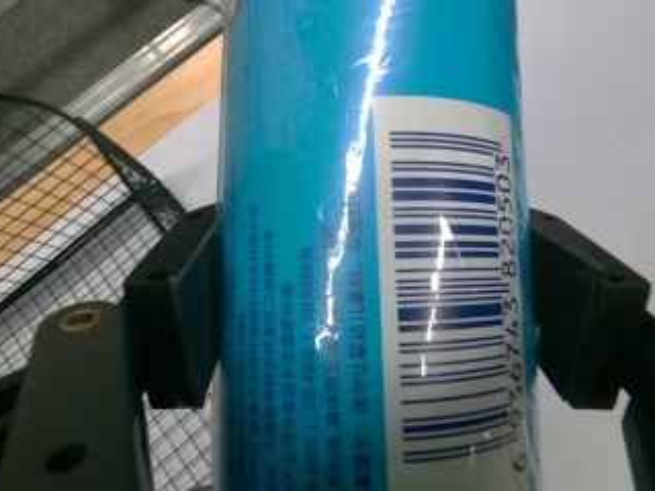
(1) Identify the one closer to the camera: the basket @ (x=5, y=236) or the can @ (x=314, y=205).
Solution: can
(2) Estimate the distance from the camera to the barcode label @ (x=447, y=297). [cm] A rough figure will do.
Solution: 7
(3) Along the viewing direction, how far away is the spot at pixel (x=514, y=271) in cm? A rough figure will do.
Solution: 8
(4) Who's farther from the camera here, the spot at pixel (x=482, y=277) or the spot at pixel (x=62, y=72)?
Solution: spot at pixel (x=62, y=72)
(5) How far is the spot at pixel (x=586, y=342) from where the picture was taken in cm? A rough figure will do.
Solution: 8
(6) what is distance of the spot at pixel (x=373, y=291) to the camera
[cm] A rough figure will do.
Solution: 7
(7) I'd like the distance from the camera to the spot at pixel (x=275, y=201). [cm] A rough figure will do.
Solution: 8
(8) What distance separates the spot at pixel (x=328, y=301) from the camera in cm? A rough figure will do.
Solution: 7
